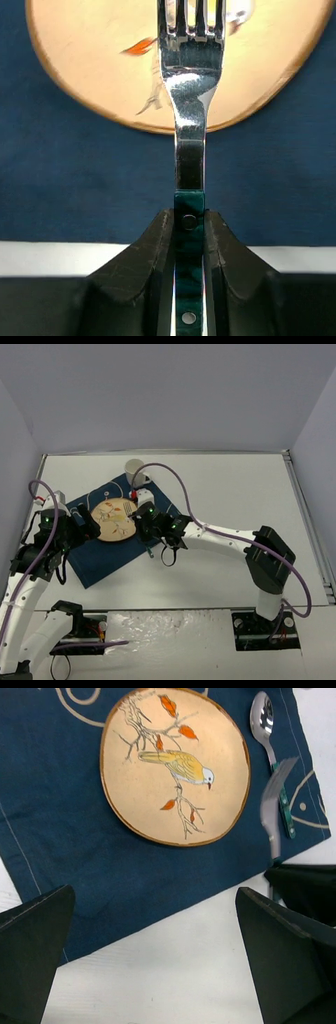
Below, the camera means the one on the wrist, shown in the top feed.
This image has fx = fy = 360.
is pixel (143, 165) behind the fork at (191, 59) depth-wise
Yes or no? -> Yes
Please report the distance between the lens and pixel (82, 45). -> That's 0.251 m.
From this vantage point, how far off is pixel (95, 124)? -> It's 0.260 m away.
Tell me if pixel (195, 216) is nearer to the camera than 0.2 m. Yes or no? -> Yes
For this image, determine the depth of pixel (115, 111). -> Somewhere near 0.237 m.
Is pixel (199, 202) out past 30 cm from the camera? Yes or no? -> No
